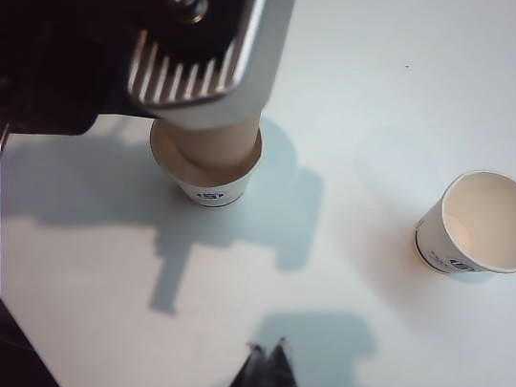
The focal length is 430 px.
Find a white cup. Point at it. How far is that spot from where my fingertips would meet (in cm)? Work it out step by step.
Where the fingertips would meet: pixel (270, 349), depth ≈ 9.6 cm
White cup: pixel (483, 226), depth ≈ 37.5 cm
Ahead = object depth - fingertip depth = 37.5 - 9.6 = 27.9 cm
Right of the fingertips ≈ 15.6 cm
Down from the fingertips ≈ 0.3 cm
Distance = sqrt(ahead^2 + right^2 + down^2) = sqrt(27.9^2 + 15.6^2 + 0.3^2) = 32.0 cm
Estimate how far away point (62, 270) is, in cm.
32.8
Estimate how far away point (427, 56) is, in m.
0.446
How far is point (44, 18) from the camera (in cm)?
11.5
